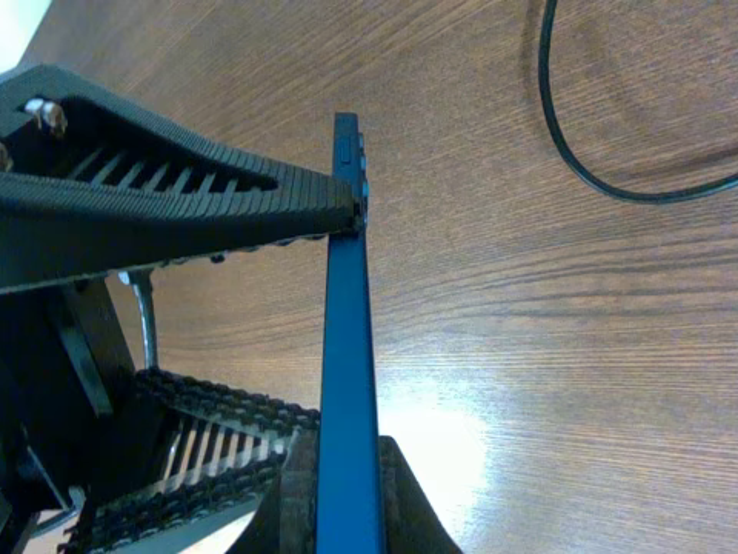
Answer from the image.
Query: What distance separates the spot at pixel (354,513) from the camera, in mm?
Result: Approximately 62 mm.
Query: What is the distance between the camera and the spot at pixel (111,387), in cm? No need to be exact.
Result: Approximately 15 cm.
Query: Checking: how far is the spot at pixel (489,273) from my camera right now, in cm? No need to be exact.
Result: Approximately 28 cm.
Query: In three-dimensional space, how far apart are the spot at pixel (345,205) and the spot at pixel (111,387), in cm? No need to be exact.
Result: Approximately 10 cm.
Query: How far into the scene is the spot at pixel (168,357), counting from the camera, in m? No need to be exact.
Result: Approximately 0.57 m.
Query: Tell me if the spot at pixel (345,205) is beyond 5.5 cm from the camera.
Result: Yes.
